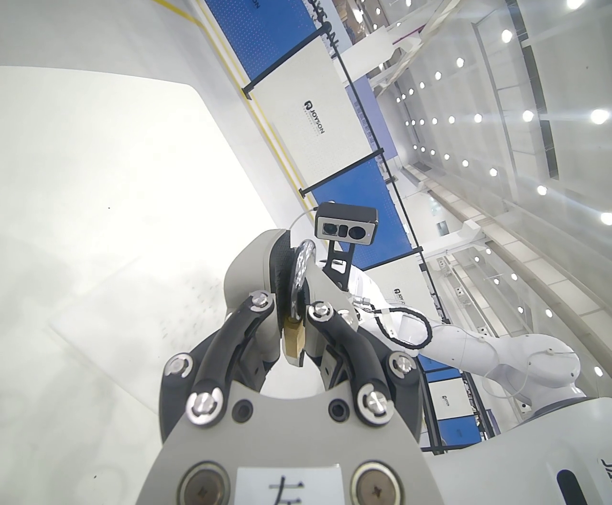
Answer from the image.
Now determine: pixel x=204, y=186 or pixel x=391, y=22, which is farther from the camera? pixel x=391, y=22
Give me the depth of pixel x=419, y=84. about 5.76m
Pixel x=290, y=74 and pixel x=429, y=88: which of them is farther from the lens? pixel x=429, y=88
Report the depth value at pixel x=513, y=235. about 4.51m
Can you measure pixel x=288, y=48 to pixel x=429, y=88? about 4.87m
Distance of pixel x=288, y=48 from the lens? about 2.44m
